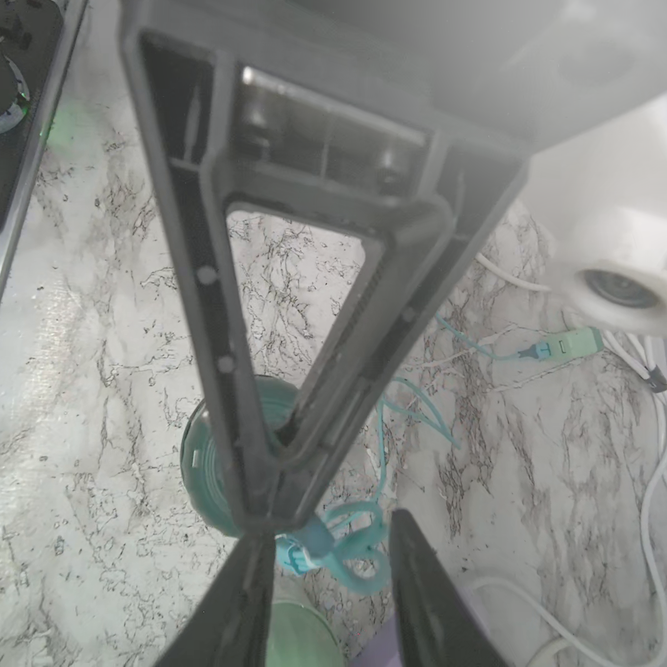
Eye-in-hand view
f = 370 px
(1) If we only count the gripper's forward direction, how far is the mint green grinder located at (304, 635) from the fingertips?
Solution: 5.2 centimeters
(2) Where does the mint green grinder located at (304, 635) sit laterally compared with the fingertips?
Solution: left 1.7 centimeters
